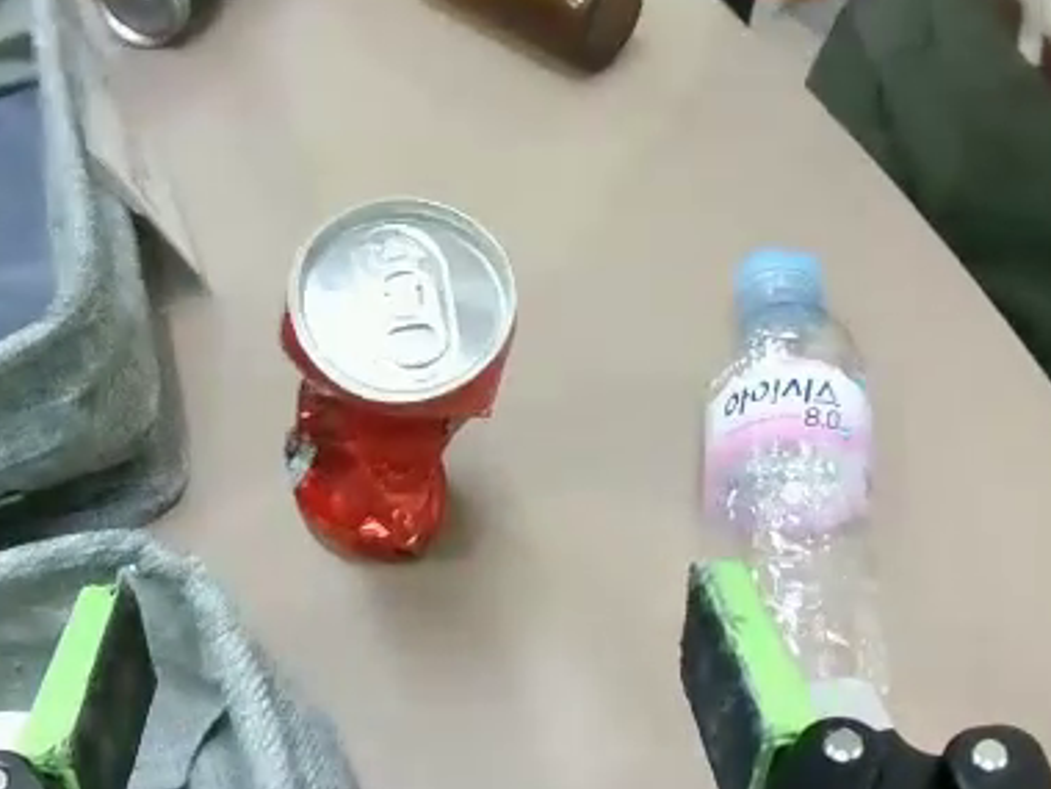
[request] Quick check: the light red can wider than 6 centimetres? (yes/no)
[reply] No.
